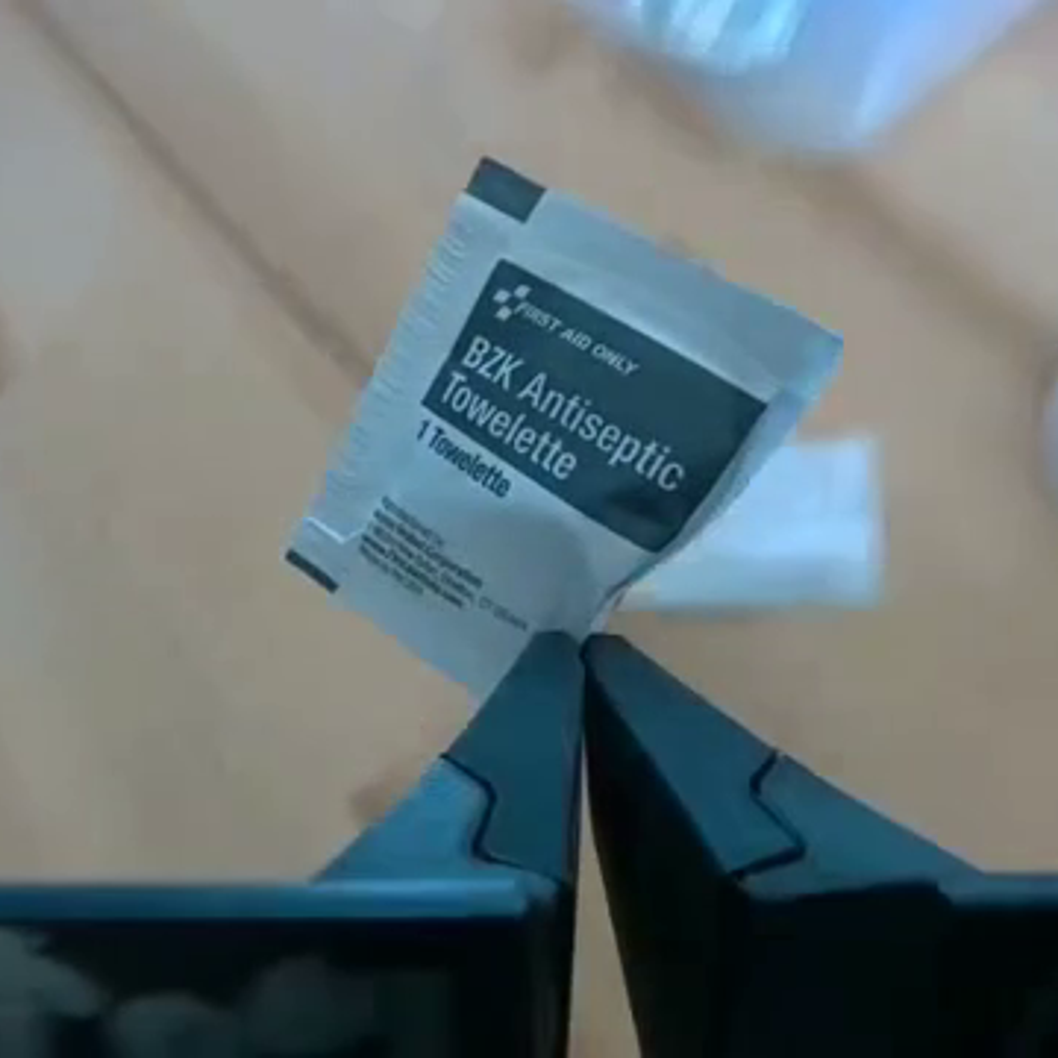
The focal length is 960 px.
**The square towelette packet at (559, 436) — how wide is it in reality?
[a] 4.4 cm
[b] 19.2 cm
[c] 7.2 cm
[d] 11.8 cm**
[a]

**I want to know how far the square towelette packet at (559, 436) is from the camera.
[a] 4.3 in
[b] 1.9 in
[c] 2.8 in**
[a]

